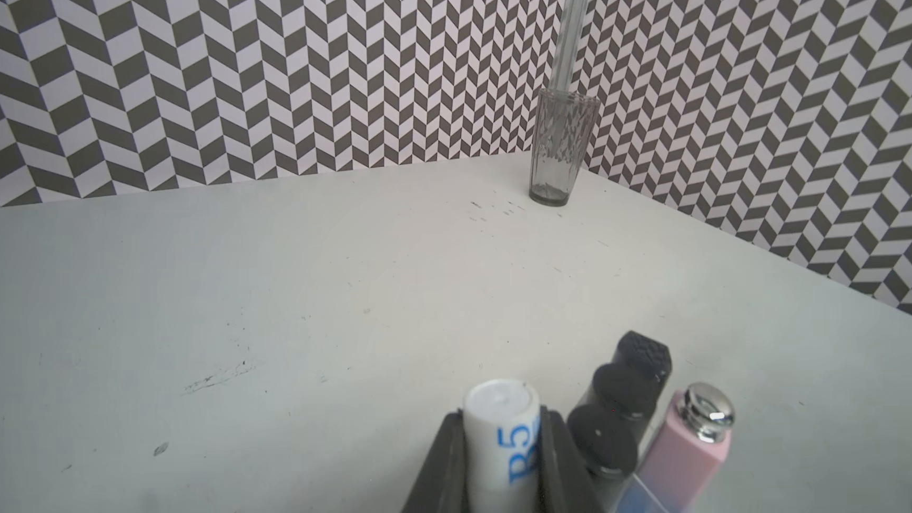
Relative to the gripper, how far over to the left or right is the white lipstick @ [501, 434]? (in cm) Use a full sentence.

I need to move sideways to line up with the white lipstick @ [501, 434], and the move is 0.2 cm right.

